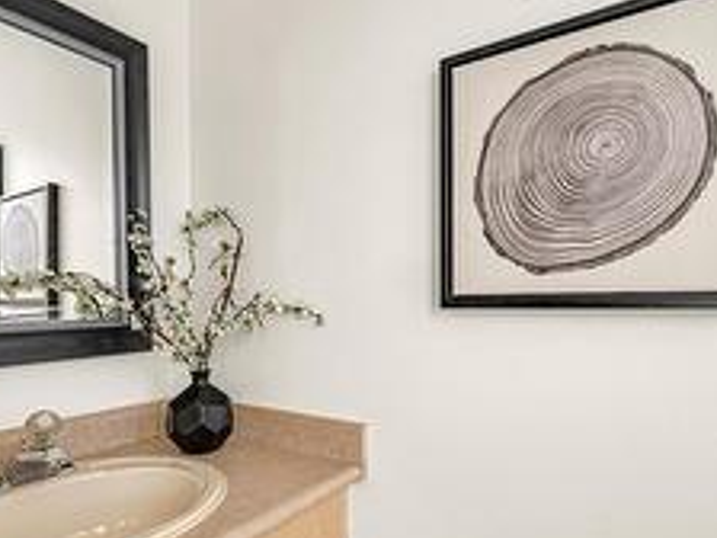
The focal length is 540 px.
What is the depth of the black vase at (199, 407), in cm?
119.4
